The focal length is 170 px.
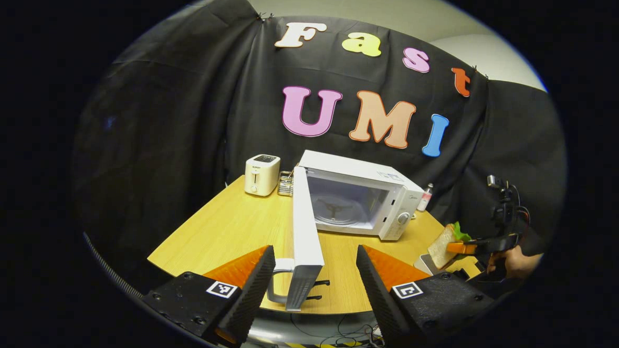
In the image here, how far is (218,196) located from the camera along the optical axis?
614mm

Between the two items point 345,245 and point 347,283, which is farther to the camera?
point 345,245

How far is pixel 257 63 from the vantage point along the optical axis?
2.273 feet

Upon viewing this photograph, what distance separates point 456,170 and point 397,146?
486 millimetres

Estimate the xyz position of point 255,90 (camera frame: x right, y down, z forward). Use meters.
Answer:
(-0.290, -0.496, 0.751)

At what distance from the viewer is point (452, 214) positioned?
2.571ft

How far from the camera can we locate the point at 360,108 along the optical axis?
761 millimetres

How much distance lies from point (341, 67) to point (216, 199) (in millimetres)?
915

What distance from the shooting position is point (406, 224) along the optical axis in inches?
18.04

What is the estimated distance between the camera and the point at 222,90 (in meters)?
0.659

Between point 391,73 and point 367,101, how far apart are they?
265 mm

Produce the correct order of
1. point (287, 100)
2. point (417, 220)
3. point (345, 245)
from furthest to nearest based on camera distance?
1. point (287, 100)
2. point (417, 220)
3. point (345, 245)

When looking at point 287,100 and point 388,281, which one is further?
point 287,100

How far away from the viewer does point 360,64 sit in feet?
2.243

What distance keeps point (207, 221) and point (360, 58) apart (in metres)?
1.091

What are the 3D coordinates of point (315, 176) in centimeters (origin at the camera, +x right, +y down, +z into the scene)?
(1.6, 0.8, 44.0)

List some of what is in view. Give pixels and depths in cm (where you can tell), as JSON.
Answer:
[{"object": "wooden table", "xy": [229, 229], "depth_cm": 44.5}, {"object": "glass turntable", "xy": [338, 213]}, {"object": "wire rack", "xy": [286, 183]}]

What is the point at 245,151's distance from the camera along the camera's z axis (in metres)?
0.861
